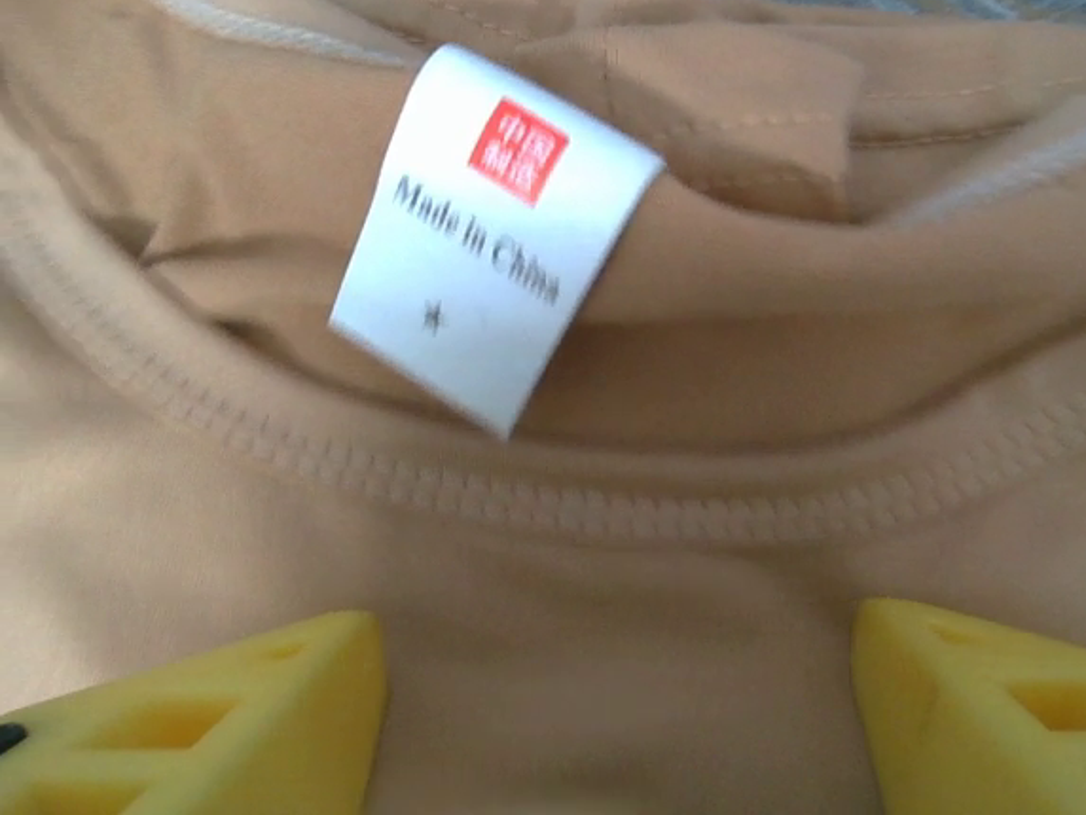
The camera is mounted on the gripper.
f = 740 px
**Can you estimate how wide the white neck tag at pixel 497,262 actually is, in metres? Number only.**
0.025

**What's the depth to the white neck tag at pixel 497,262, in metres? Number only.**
0.075

